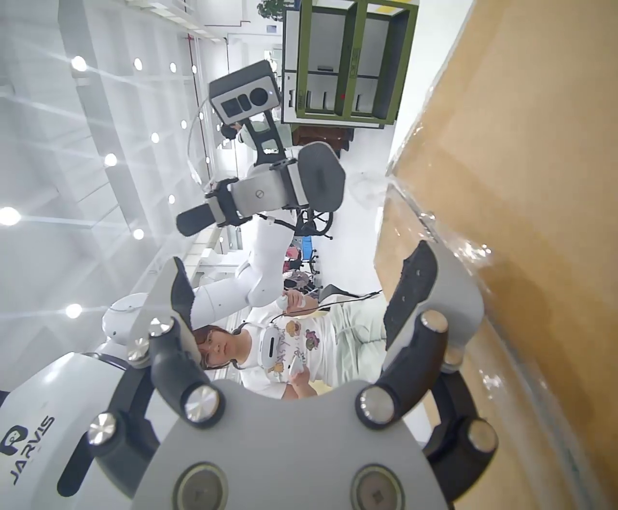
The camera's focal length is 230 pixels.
Looking at this photo, what's the depth of the spot at 91,155? I need it in cm.
Answer: 399
How far from the camera would you say the spot at 433,215 is? I need it in cm.
Answer: 14
Is the spot at 519,197 or the spot at 220,162 the nearer one?
Answer: spot at 519,197
Is the spot at 427,384 nearer to the camera than the spot at 81,187, or the other way round?
Answer: spot at 427,384
